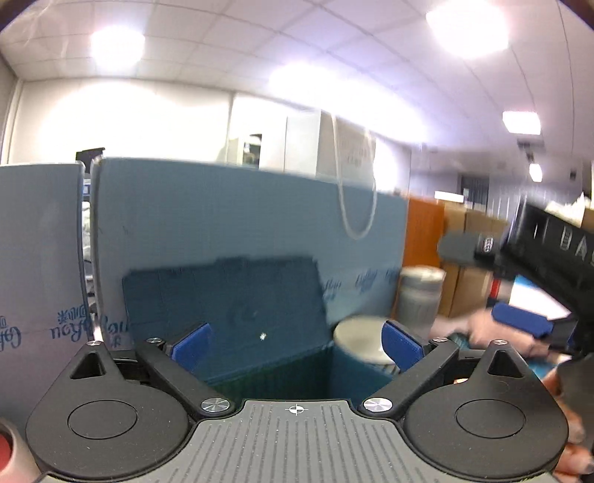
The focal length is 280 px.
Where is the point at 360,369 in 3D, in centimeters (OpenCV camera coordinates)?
(6.5, 11.8, 26.9)

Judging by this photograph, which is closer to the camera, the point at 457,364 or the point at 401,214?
the point at 457,364

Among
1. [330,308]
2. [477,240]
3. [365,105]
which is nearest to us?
[477,240]

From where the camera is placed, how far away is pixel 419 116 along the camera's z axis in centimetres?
377.9

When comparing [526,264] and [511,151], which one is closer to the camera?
[526,264]

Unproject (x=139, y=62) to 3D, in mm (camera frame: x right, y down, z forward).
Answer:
(-1879, -2301, 2282)

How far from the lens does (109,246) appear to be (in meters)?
0.173

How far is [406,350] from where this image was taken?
114 millimetres

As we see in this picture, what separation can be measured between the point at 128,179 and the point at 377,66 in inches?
128.83

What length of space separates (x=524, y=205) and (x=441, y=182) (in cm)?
655.6

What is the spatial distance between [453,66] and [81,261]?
3.267 meters

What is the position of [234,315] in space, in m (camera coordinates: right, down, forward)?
(-0.057, 0.052, 0.238)

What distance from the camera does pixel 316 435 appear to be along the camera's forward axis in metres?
0.051

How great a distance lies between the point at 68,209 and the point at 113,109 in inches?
148.28

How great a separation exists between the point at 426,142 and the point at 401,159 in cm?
69.2

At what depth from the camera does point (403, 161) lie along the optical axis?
5576mm

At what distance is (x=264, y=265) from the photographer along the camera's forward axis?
26.8cm

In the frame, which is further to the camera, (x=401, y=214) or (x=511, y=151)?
(x=511, y=151)

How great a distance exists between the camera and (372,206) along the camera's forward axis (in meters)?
0.382

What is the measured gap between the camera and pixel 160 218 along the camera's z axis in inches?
7.79

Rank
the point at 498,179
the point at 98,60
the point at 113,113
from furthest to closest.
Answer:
the point at 498,179, the point at 113,113, the point at 98,60

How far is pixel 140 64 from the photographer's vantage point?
2.330 m

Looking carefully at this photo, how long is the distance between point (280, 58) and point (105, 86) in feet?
7.558
